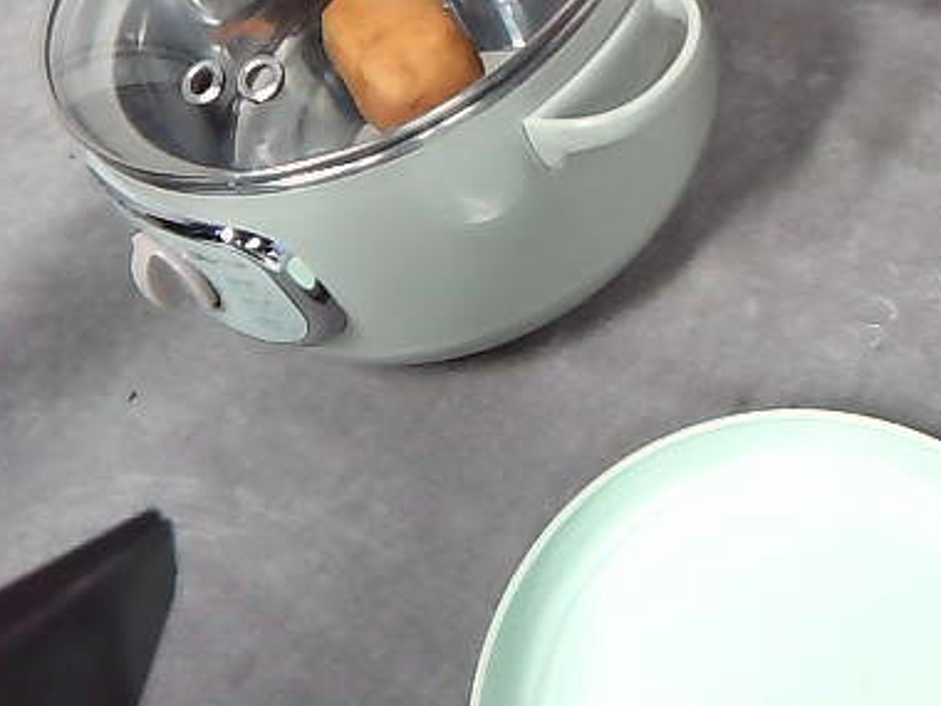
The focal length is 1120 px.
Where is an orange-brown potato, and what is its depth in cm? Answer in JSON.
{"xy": [402, 48], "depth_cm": 43.7}
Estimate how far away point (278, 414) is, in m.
0.477
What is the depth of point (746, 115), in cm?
49.6
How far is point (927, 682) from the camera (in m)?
0.341
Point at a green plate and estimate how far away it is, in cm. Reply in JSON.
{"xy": [761, 652], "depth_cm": 35.9}
